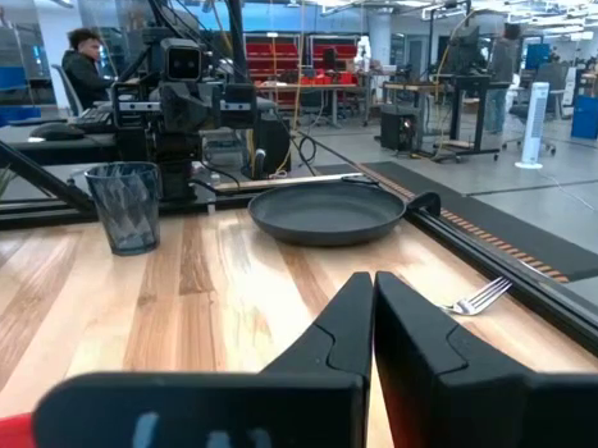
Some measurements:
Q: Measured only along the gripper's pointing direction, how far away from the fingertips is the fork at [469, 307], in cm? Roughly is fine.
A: 28
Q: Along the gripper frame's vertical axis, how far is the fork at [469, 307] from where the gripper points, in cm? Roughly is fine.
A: 18 down
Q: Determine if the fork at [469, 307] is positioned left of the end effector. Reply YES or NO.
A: NO
